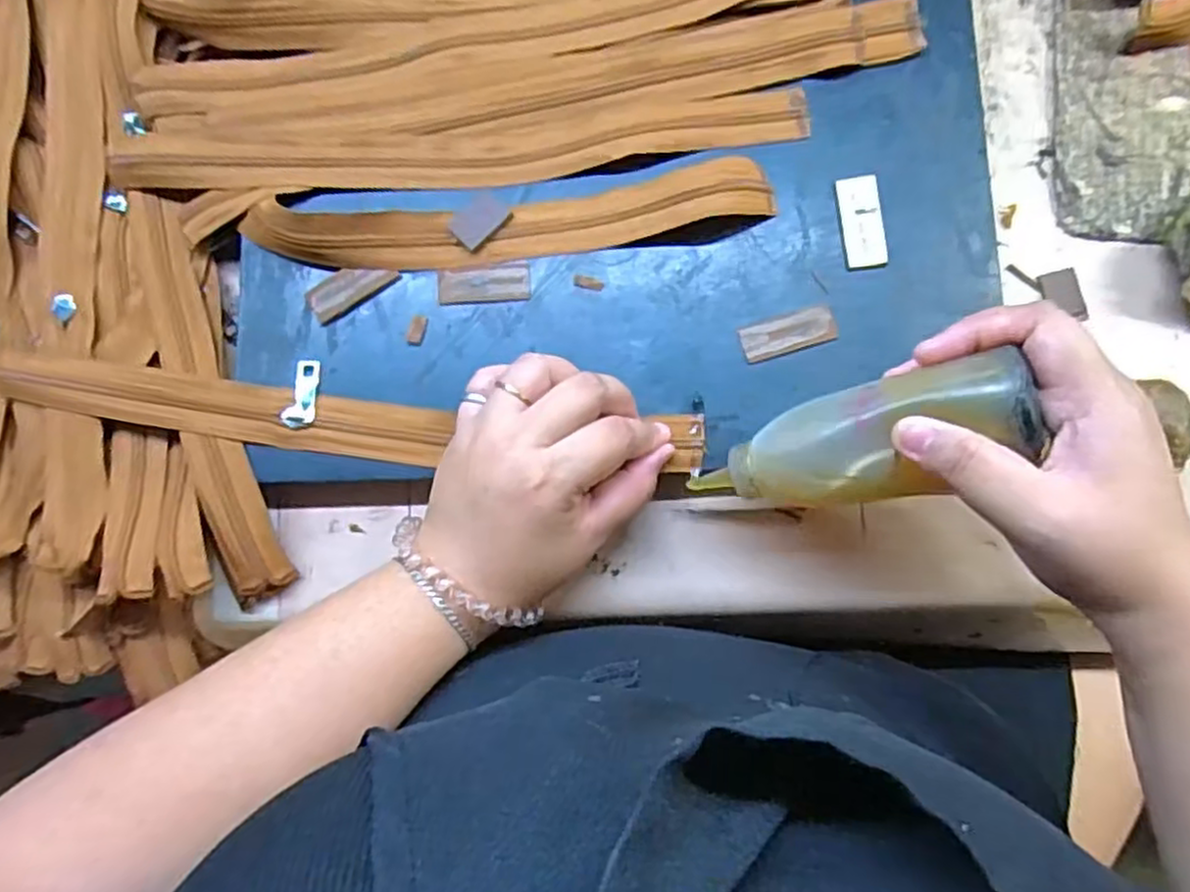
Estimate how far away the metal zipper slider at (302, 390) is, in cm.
37.7
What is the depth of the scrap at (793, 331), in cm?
37.2
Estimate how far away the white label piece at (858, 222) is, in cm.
37.6
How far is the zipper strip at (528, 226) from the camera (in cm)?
37.5
